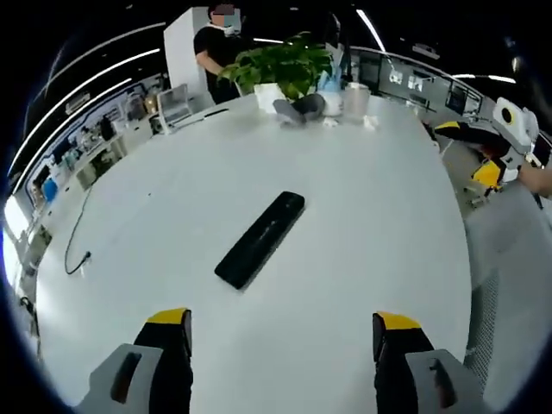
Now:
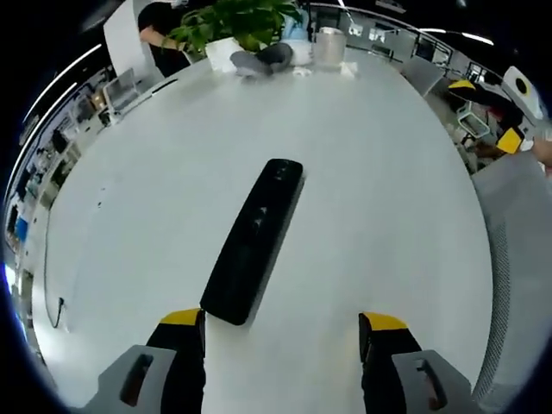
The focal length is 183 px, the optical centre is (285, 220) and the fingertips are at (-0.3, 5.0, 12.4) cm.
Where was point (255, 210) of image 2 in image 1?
[267, 221]
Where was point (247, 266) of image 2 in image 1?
[254, 253]
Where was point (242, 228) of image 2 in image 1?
[256, 230]
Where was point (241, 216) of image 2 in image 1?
[256, 223]
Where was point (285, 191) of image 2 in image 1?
[290, 214]
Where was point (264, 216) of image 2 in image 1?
[271, 226]
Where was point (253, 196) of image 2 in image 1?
[266, 213]
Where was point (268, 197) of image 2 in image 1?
[277, 215]
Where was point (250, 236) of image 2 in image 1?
[260, 237]
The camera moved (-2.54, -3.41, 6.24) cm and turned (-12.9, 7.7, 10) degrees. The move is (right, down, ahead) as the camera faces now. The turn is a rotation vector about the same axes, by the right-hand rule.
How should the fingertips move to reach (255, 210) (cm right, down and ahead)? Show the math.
In image 1: (267, 221)
Lens distortion: small
Corrected for the turn = (267, 221) rotated by (12.9, -7.7, -10) degrees = (238, 184)
Disparity in y = 184 - 210 = -26 px
Pixels from centre = 184 - 220 = -36 px
Depth = (focal length * move down - pixels from centre * move ahead) / disparity = (183 * (-3.41) - (-36) * 6.24) / (-26) = (-624.03 - (-224.64)) / (-26) = -399.39 / (-26) = 15.4 cm
Right of the camera = (x - centre x) * depth / focal length = (255 - 285) * 15.4 / 183 = -2.5 cm
Down from the camera = (y - centre y) * depth / focal length = (210 - 220) * 15.4 / 183 = -0.8 cm
Offset = (right, down, depth) - fingertips = (-2.5, -0.8, 15.4) - (-0.3, 5.0, 12.4) = (-2.2, -5.8, 3.0) cm
Between the fingers? no
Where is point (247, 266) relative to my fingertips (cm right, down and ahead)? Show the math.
In image 1: (254, 253)
Lens distortion: small
Corrected for the turn = (254, 253) rotated by (12.9, -7.7, -10) degrees = (232, 219)
Disparity in y = 219 - 266 = -47 px
Pixels from centre = 219 - 220 = -1 px
Depth = (focal length * move down - pixels from centre * move ahead) / disparity = (183 * (-3.41) - (-1) * 6.24) / (-47) = (-624.03 - (-6.24)) / (-47) = -617.79 / (-47) = 13.1 cm
Right of the camera = (x - centre x) * depth / focal length = (247 - 285) * 13.1 / 183 = -2.7 cm
Down from the camera = (y - centre y) * depth / focal length = (266 - 220) * 13.1 / 183 = 3.3 cm
Offset = (right, down, depth) - fingertips = (-2.7, 3.3, 13.1) - (-0.3, 5.0, 12.4) = (-2.4, -1.7, 0.7) cm
Between the fingers? maybe
